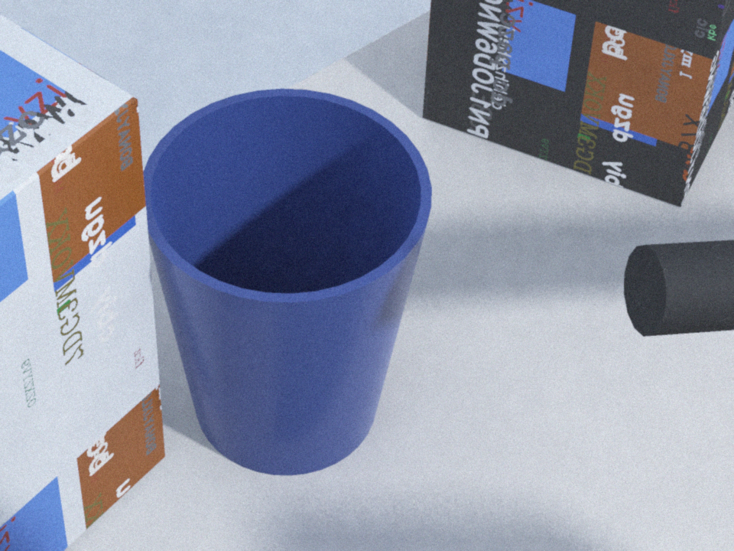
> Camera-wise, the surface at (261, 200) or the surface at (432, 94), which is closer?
The surface at (261, 200).
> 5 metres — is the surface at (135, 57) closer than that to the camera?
Yes.
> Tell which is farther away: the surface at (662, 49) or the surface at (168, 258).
The surface at (662, 49).
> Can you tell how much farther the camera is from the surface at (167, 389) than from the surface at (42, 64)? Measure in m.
0.124 metres.
